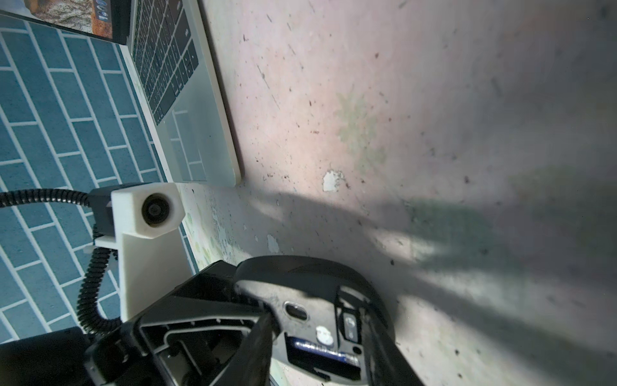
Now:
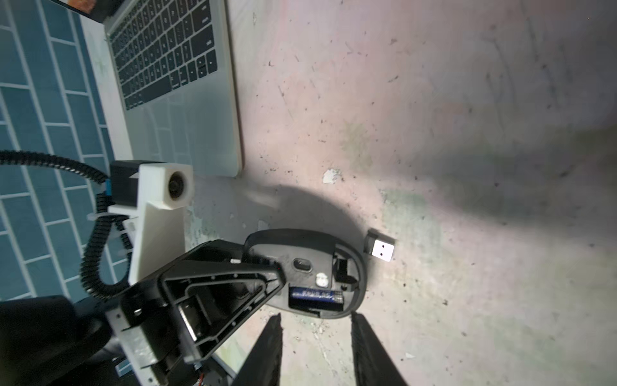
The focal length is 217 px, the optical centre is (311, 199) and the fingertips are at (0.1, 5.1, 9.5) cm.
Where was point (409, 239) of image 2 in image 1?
[460, 283]
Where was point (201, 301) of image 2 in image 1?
[187, 348]
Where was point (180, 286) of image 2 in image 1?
[161, 332]
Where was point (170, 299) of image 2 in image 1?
[150, 347]
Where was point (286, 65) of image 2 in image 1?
[260, 35]
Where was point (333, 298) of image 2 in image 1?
[345, 358]
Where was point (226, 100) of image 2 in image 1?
[212, 97]
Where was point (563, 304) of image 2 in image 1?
out of view
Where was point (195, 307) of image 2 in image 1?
[182, 354]
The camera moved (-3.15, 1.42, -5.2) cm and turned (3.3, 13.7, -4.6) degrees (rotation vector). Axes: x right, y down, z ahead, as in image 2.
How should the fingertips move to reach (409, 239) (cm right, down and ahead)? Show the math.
Match in image 1: (460, 283)
Lens distortion: small
Corrected for the turn = (460, 283) rotated by (-3.3, -13.7, 4.6) degrees = (389, 296)
Parallax in y = 296 - 239 = 57 px
Pixels from centre = 296 - 199 = 97 px
Depth = (focal length * move down - pixels from centre * move ahead) / parallax = (217 * 1.42 - 97 * (-5.2)) / 57 = (308.14 - (-504.4)) / 57 = 812.54 / 57 = 14.3 cm
Right of the camera ≈ 6.4 cm
Down from the camera ≈ 2.4 cm
From the fingertips = (right, down, depth) - fingertips = (6.4, 2.4, 14.3) - (0.1, 5.1, 9.5) = (6.3, -2.7, 4.8) cm
Between the fingers? no
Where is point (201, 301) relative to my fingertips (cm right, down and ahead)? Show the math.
Match in image 1: (187, 348)
Lens distortion: small
Corrected for the turn = (187, 348) rotated by (-3.3, -13.7, 4.6) degrees = (80, 386)
Parallax in x = 80 - 201 = -121 px
Pixels from centre = 80 - 311 = -231 px
Depth = (focal length * move right - pixels from centre * move ahead) / parallax = (217 * (-3.15) - (-231) * (-5.2)) / (-121) = (-683.55 - 1201.2) / (-121) = -1884.75 / (-121) = 15.6 cm
Right of the camera ≈ -8.0 cm
Down from the camera ≈ 6.8 cm
From the fingertips = (right, down, depth) - fingertips = (-8.0, 6.8, 15.6) - (0.1, 5.1, 9.5) = (-8.1, 1.7, 6.1) cm
Between the fingers? no
